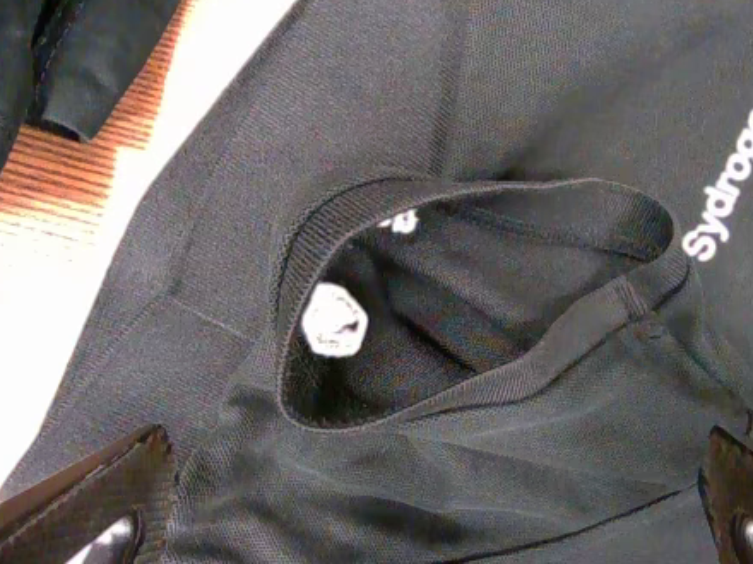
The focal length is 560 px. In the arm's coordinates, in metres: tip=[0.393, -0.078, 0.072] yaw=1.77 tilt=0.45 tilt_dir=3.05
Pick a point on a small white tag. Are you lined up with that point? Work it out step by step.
Small white tag: pixel (336, 318)
Where the gripper would land: (410, 377)
Error right in the picture ~ -0.019 m
Error up in the picture ~ 0.017 m
Picture right, in the arm's axes = (cos(yaw), sin(yaw)) = (cos(1.77), sin(1.77)) = (-0.198, 0.980)
Picture up, in the arm's axes = (-sin(yaw), cos(yaw)) = (-0.980, -0.198)
Move = error right * picture right + error up * picture up = -0.019 * (-0.198, 0.980) + 0.017 * (-0.980, -0.198) = (-0.013, -0.022) m
Target = tip + move = (0.393, -0.078) + (-0.013, -0.022) = (0.380, -0.100) m
Distance to move = sqrt((-0.013)**2 + (-0.022)**2) = 0.026 m
Lined up (within 0.02 m)? 0.026 >= 0.02, so no
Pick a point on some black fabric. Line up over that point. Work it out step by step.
Black fabric: pixel (28, 26)
Where the gripper would land: (410, 377)
Error right in the picture ~ -0.093 m
Error up in the picture ~ 0.087 m
Picture right, in the arm's axes = (cos(yaw), sin(yaw)) = (cos(1.77), sin(1.77)) = (-0.198, 0.980)
Picture up, in the arm's axes = (-sin(yaw), cos(yaw)) = (-0.980, -0.198)
Move = error right * picture right + error up * picture up = -0.093 * (-0.198, 0.980) + 0.087 * (-0.980, -0.198) = (-0.067, -0.108) m
Target = tip + move = (0.393, -0.078) + (-0.067, -0.108) = (0.326, -0.186) m
Distance to move = sqrt((-0.067)**2 + (-0.108)**2) = 0.127 m
Lined up already (within 0.02 m)? 0.127 >= 0.02, so no
